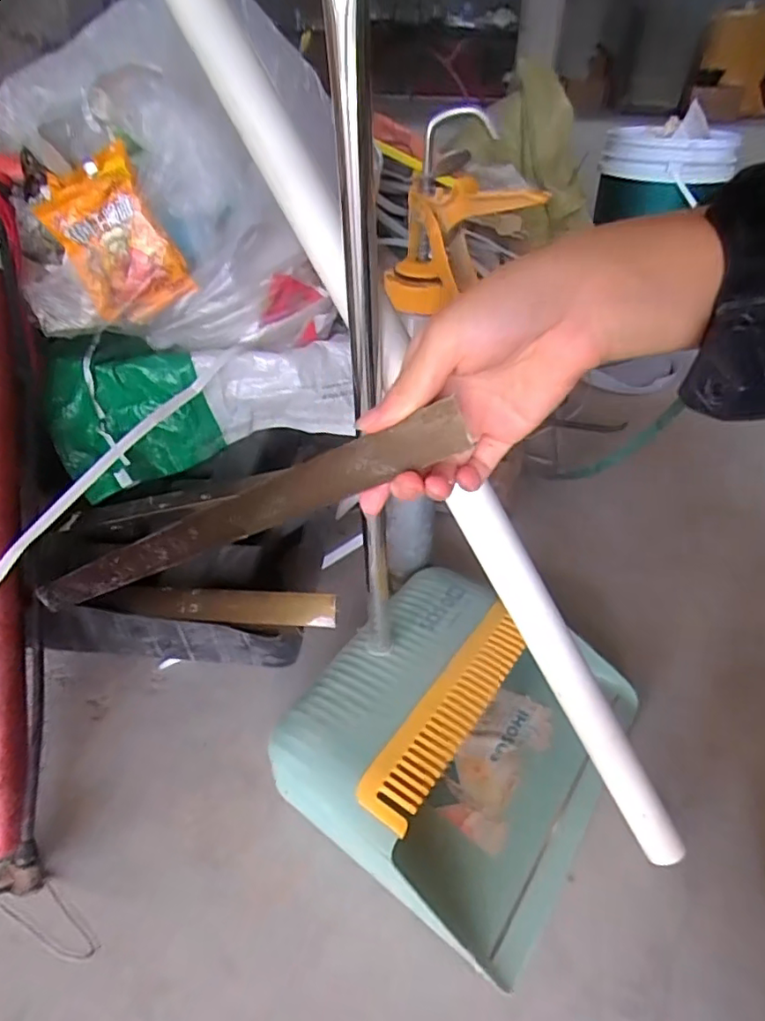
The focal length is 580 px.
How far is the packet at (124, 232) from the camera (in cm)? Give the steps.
Edge pixels: (71, 170), (149, 318)
Actual size ≈ 15.3 cm
Size in the image = sqrt((149 - 71)^2 + (318 - 170)^2) = 167 px
Depth = focal length * actual size / size in the image = 580 * 15.3 / 167 = 53.1 cm
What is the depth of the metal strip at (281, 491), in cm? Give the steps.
Edge pixels: (43, 601), (463, 421)
Actual size ≈ 28.2 cm
Size in the image = sqrt((463 - 43)^2 + (601 - 421)^2) = 457 px
Depth = focal length * actual size / size in the image = 580 * 28.2 / 457 = 35.8 cm
